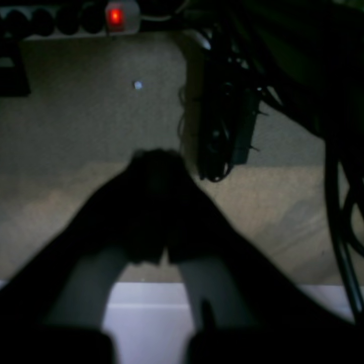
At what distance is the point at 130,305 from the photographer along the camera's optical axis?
3.447 feet

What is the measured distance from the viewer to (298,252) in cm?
101.4

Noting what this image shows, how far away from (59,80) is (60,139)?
0.147 meters

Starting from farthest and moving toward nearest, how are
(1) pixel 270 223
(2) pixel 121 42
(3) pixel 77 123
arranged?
1. (1) pixel 270 223
2. (3) pixel 77 123
3. (2) pixel 121 42

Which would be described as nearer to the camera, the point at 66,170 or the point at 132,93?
the point at 132,93

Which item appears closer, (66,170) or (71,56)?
(71,56)

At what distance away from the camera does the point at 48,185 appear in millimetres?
737

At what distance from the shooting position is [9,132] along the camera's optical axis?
630 mm

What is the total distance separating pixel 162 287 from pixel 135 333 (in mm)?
203

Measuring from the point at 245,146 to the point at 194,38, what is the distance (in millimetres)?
239

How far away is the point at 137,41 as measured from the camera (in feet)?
1.730

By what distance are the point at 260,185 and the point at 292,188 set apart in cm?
9.5

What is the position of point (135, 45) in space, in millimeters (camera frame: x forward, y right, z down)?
(532, -91, -268)

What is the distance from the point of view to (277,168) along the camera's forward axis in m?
0.783

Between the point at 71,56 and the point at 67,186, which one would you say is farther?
the point at 67,186

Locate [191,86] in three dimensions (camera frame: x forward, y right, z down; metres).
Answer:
(0.590, 0.018, -0.202)

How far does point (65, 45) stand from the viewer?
0.521 meters

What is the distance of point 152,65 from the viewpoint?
55.9cm

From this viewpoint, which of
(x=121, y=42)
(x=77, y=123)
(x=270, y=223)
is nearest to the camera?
(x=121, y=42)

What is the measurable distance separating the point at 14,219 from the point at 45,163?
10.43 inches

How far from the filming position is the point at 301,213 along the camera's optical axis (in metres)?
0.900

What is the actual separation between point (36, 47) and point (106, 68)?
14.2cm

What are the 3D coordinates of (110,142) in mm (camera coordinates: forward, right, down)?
(663, -176, -98)
